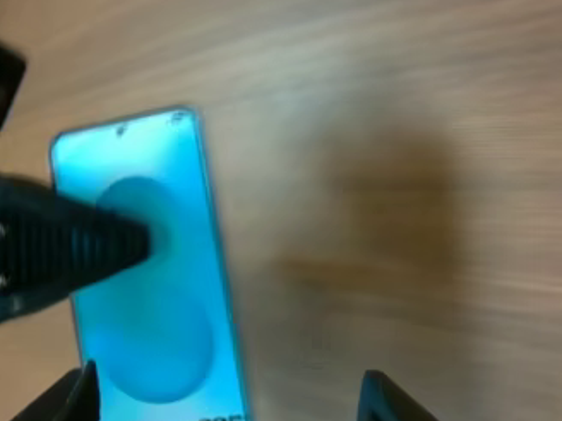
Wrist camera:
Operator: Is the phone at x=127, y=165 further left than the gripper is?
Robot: yes
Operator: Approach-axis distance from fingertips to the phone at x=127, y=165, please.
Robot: 14.4 centimeters
